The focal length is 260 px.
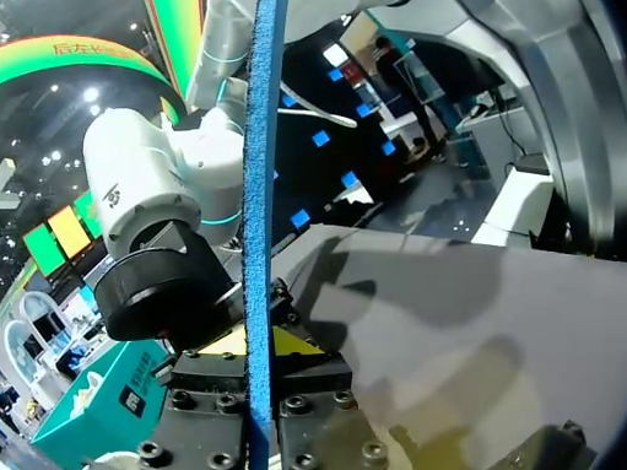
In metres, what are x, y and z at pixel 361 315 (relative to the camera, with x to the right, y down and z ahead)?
(0.073, 0.119, 0.368)

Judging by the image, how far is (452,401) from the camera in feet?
0.559

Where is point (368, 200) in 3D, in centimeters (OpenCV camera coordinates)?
(70.6, -43.0, 323.7)

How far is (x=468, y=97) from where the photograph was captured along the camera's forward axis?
2.968 feet

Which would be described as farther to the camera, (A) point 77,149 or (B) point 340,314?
(A) point 77,149

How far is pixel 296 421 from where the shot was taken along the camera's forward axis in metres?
0.064

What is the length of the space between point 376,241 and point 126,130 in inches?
19.25

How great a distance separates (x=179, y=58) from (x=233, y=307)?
21.706ft

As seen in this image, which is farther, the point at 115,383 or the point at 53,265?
the point at 53,265

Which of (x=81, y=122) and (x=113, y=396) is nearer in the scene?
(x=113, y=396)

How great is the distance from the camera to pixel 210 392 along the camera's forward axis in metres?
0.072

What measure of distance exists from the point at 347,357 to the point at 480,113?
1.089 m

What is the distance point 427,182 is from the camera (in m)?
2.687

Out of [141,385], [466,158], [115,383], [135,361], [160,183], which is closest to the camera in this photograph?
[160,183]

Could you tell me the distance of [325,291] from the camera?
495 millimetres

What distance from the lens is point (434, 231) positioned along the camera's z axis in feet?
6.117

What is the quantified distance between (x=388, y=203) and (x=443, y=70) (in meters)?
2.114

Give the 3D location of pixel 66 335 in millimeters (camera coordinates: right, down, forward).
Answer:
(-5230, 2297, 3396)

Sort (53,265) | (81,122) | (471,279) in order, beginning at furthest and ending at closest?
(53,265)
(81,122)
(471,279)

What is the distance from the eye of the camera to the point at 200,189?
275 mm

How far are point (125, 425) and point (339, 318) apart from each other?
1.358 feet

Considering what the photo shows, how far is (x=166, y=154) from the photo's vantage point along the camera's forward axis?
0.226 meters

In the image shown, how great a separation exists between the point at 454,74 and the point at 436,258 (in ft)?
3.240
